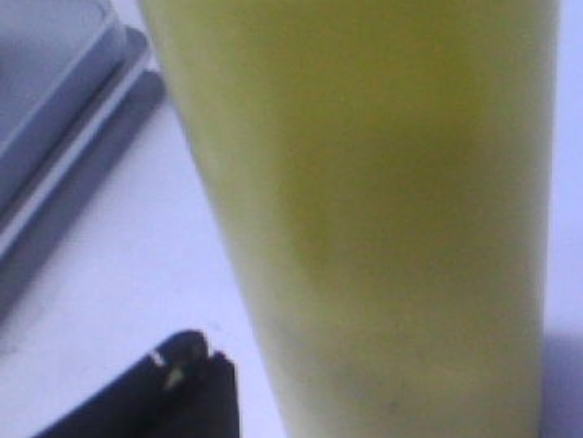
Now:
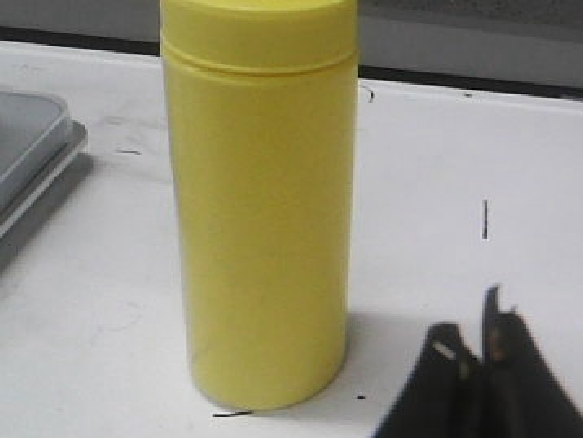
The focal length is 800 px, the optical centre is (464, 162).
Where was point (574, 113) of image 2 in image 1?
out of view
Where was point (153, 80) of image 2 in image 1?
out of view
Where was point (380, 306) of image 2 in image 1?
out of view
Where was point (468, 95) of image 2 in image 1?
out of view
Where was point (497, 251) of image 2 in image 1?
out of view
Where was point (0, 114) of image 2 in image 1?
[24, 30]
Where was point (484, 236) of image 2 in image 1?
out of view
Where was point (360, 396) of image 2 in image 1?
out of view
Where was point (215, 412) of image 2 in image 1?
out of view
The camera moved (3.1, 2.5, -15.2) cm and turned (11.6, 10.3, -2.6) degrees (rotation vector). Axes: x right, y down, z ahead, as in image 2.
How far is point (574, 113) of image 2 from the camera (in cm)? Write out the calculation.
Same point in image 1: out of view, so can't triangulate
Depth by eye ≈ 57.0 cm
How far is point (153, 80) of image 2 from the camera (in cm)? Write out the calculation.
Same point in image 1: out of view, so can't triangulate
Depth by eye ≈ 54.6 cm
